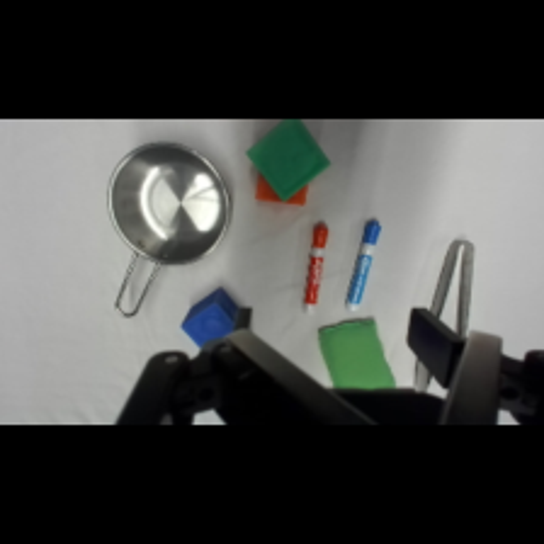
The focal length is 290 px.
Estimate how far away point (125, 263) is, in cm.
39.3
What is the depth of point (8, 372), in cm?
43.2
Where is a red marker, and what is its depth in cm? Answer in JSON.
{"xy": [319, 234], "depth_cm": 37.9}
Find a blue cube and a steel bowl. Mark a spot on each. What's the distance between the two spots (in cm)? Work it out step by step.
Blue cube: pixel (214, 319), depth ≈ 37.0 cm
Steel bowl: pixel (166, 202), depth ≈ 36.8 cm
Difference across the image ≈ 15.9 cm
Depth difference = 37.0 - 36.8 = 0.2 cm
Distance = √(difference across the image² + depth difference²) = √(15.9² + 0.2²) = 15.9 cm
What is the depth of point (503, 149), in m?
0.37
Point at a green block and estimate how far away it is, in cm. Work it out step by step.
Pixel: (287, 156)
Opposite edges: (264, 176), (312, 140)
Apparent size = √((312 - 264)² + (176 - 140)²) = 60 px
Real size ≈ 6.4 cm
Distance from the camera = focal length · real size / apparent size = 290 · 6.4 / 60 = 30.9 cm
